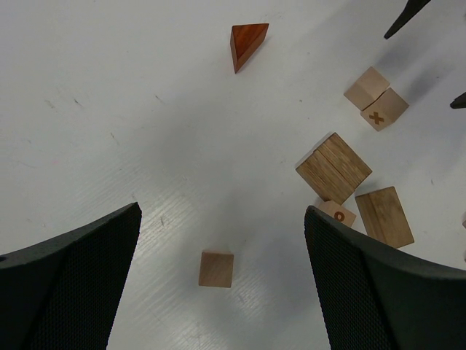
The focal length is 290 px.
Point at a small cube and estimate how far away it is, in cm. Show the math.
Position in the image: (215, 273)
Opposite edges: (214, 286), (218, 251)
Size in pixels = √((218 − 214)² + (286 − 251)²) = 35 px
Physical size ≈ 3.1 cm
Distance = focal length × physical size / size in pixels = 290 × 3.1 / 35 = 25.7 cm
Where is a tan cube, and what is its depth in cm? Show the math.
Position in the image: (382, 113)
Opposite edges: (375, 101), (395, 120)
Size in pixels = √((395 − 375)² + (120 − 101)²) = 28 px
Physical size ≈ 3.0 cm
Distance = focal length × physical size / size in pixels = 290 × 3.0 / 28 = 31.1 cm
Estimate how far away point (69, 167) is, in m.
0.292
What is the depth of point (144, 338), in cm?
26.9
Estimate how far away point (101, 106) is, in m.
0.307
